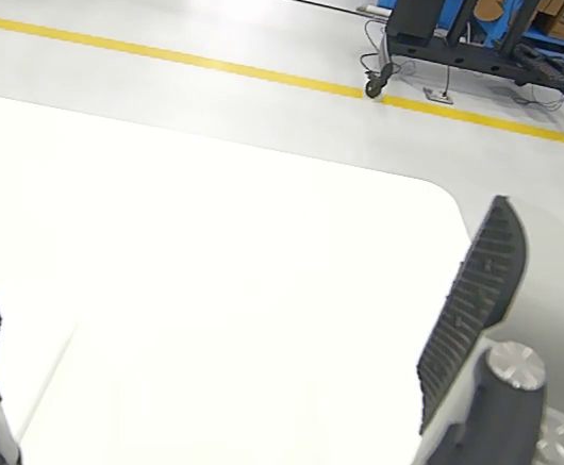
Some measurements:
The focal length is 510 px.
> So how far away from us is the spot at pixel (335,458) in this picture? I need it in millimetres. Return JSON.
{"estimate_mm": 310}
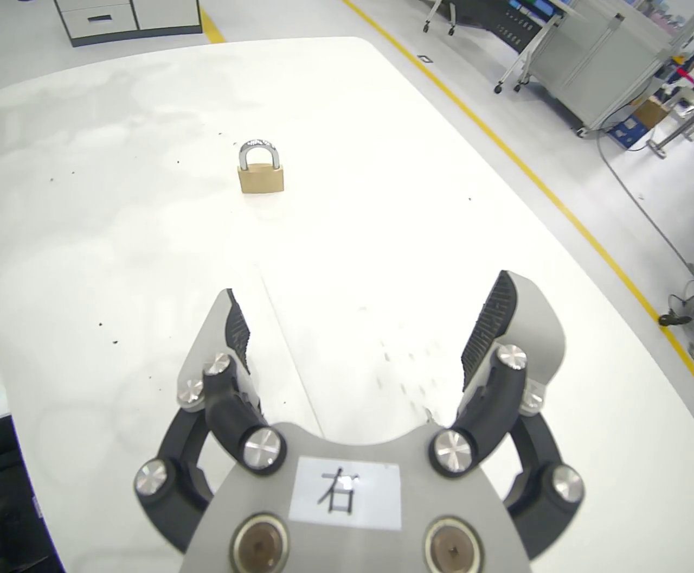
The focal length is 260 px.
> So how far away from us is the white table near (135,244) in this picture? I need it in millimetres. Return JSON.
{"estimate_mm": 233}
